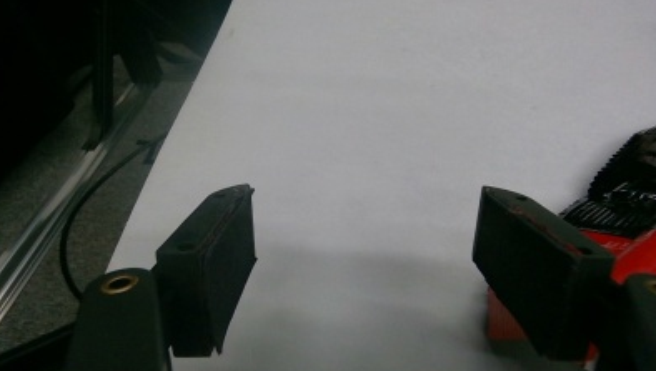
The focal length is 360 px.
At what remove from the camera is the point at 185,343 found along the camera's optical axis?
0.221 ft

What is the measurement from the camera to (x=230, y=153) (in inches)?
6.22

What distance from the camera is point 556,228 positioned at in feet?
0.229

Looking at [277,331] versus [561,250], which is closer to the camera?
[561,250]

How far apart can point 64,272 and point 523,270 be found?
96.9 centimetres

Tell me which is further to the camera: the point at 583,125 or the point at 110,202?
the point at 110,202

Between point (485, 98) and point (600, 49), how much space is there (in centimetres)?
10.4

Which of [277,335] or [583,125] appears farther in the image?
[583,125]

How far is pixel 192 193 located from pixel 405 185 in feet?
0.282

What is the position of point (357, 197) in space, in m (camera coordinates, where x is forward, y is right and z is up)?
(0.144, 0.012, -0.005)

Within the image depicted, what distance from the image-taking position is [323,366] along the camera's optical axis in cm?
10.4

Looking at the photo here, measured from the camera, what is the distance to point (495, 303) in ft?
0.362

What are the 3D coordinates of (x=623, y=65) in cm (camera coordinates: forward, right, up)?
(21.3, 17.5, 7.1)

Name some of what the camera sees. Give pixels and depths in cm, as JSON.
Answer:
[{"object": "red packet", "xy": [643, 208], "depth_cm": 11.8}]

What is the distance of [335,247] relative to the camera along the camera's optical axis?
12.9 cm

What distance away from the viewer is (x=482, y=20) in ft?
0.805

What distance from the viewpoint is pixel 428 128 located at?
0.563ft

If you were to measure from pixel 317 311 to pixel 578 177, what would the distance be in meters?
0.126
